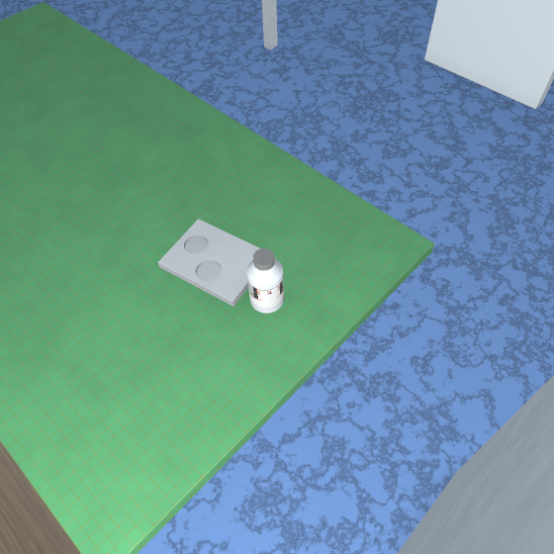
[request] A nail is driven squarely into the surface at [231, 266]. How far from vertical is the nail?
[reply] 0°
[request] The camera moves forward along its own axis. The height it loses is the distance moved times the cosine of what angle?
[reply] 35°
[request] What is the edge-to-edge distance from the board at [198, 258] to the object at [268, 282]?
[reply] 1.0 cm
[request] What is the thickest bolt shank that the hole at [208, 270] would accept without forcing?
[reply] 4.2 cm
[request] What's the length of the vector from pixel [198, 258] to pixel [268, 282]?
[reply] 16.5 cm
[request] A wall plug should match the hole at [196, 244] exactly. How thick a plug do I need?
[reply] 4.1 cm
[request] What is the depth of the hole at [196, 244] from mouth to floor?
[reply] 0.8 cm
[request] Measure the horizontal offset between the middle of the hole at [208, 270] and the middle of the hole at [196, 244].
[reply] 6.0 cm
